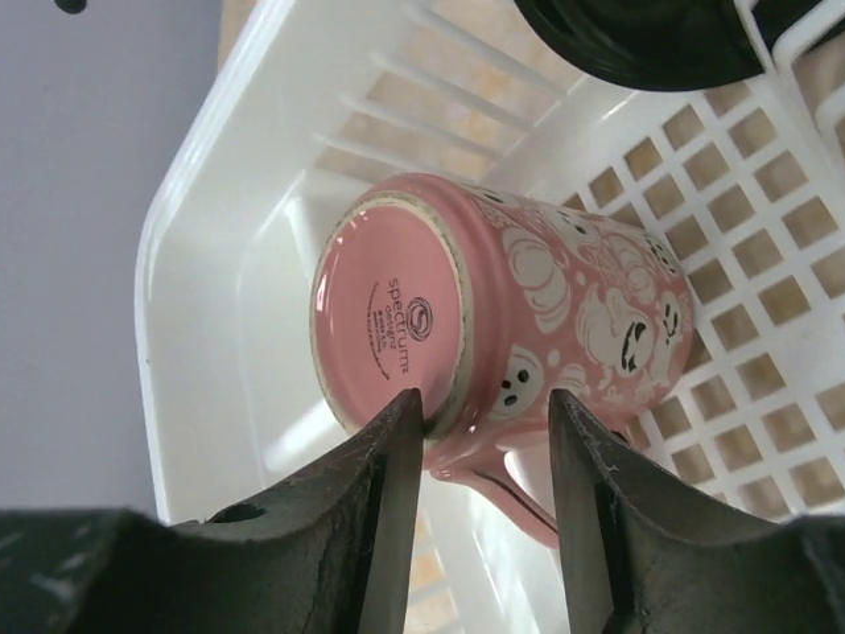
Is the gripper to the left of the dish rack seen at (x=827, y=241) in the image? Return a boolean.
True
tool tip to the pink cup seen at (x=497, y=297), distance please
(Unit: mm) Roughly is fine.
27 mm.
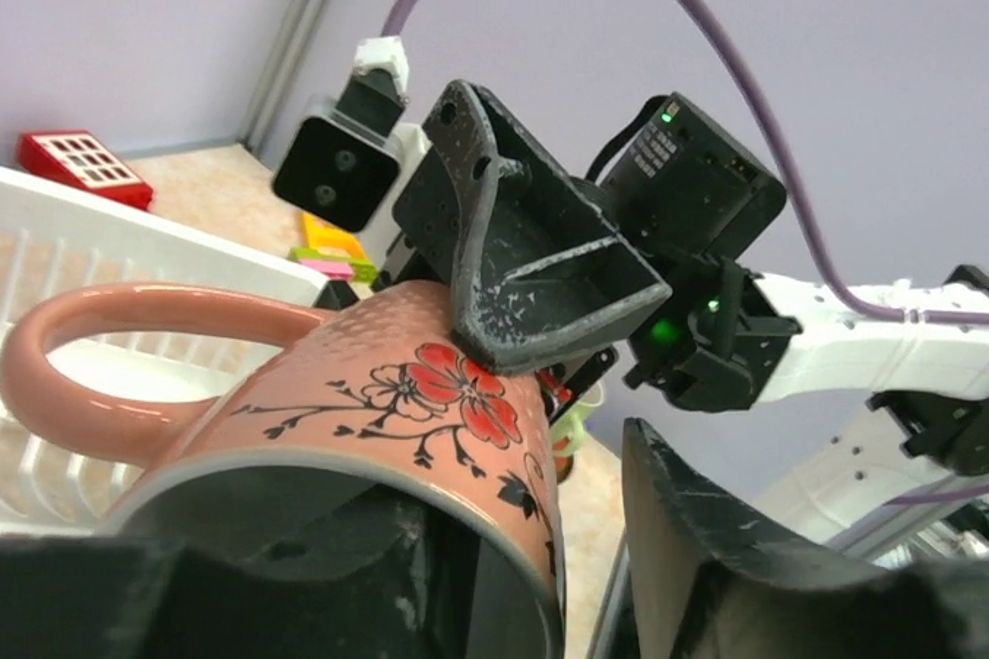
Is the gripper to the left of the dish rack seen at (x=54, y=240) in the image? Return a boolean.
False
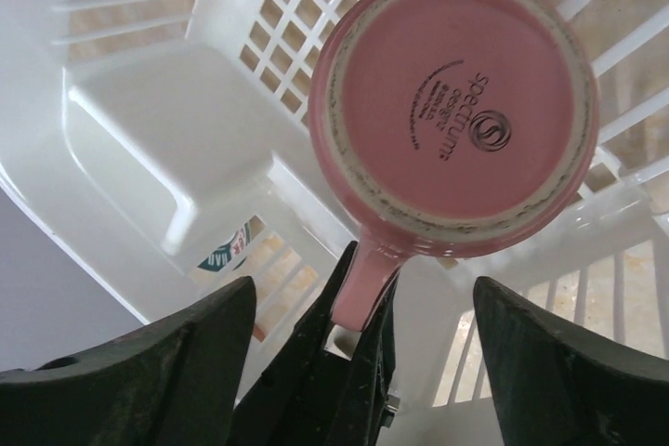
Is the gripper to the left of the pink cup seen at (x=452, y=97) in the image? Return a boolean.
True
